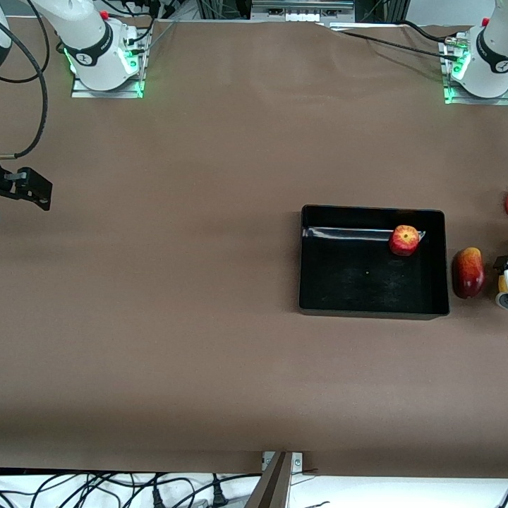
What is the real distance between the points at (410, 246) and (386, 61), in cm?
57.5
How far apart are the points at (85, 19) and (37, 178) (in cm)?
60.6
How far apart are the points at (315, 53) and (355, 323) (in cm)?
76.0
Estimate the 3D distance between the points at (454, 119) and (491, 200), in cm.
24.8
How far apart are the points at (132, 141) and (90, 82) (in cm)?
22.4
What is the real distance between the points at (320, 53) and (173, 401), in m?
0.982
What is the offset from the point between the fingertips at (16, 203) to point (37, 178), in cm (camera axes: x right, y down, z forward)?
7.2, -2.9, -6.8
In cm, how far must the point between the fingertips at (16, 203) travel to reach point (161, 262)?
40.0
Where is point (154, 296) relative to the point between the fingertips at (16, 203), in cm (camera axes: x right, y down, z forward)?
12.1, 18.1, 33.9
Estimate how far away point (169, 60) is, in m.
1.299
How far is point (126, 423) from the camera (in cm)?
98.8
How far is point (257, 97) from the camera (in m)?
1.242
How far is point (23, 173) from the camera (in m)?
0.647
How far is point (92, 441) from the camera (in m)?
0.979
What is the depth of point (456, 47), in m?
1.276
